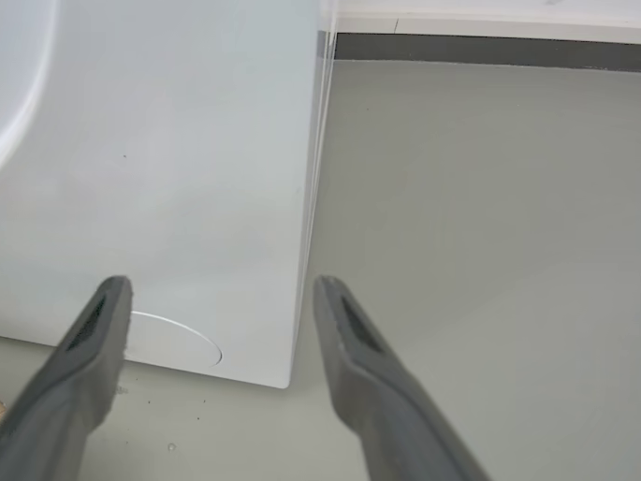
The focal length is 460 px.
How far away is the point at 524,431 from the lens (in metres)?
0.441

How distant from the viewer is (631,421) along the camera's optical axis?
1.500ft

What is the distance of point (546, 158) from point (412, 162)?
17.0cm

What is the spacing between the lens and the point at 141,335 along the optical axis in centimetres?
35.1

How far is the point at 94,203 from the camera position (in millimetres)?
225

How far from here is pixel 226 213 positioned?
22.5 cm

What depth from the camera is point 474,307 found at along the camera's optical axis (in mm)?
518

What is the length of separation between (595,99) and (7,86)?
0.781 m

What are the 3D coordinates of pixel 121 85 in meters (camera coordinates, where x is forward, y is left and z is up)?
(0.169, 0.077, 0.061)

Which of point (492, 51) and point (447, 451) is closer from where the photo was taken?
point (447, 451)

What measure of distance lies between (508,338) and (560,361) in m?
0.048

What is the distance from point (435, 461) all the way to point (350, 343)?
0.026m

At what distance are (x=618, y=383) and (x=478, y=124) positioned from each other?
1.233 feet

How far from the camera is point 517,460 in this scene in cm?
42.3

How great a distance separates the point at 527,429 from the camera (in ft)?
1.451

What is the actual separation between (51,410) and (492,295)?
51.5cm

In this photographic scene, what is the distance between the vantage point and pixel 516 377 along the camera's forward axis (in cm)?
47.3

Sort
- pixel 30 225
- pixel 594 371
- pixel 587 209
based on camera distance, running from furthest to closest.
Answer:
1. pixel 587 209
2. pixel 594 371
3. pixel 30 225

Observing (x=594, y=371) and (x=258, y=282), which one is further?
(x=594, y=371)

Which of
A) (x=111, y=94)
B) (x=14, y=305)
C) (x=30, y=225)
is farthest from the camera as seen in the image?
(x=14, y=305)

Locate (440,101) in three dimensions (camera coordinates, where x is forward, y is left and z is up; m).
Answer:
(0.737, -0.170, 0.205)

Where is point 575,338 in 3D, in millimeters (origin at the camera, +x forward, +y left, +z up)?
(505, -245, -97)

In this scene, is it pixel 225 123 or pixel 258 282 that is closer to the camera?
pixel 225 123
